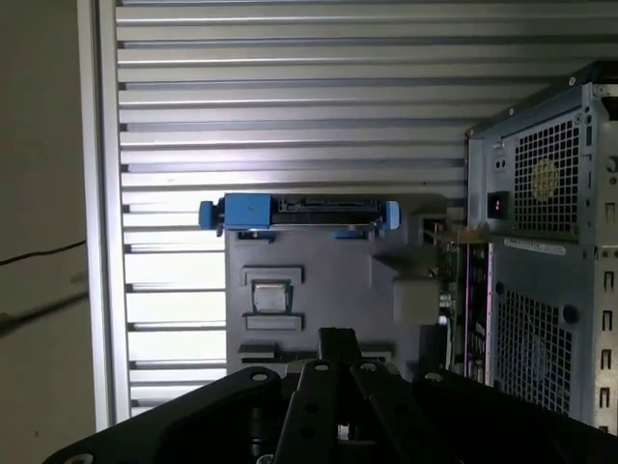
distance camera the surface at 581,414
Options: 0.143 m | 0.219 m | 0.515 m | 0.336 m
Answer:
0.219 m
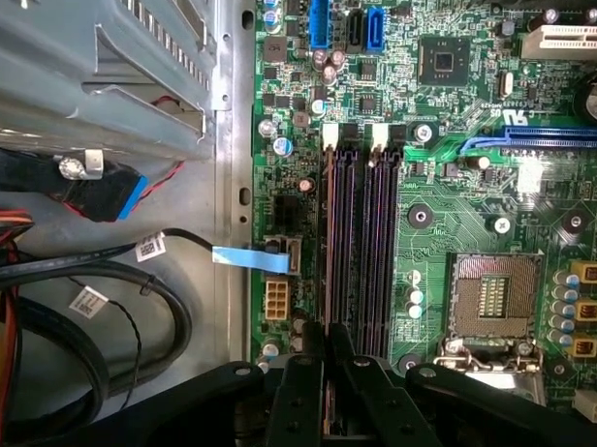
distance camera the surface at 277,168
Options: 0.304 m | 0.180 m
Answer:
0.180 m
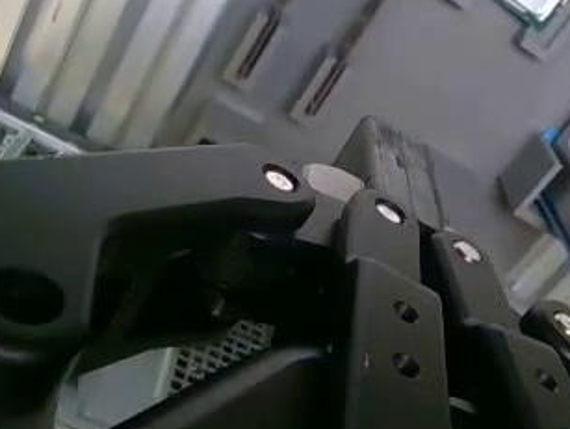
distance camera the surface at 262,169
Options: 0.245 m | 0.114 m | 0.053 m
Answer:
0.114 m
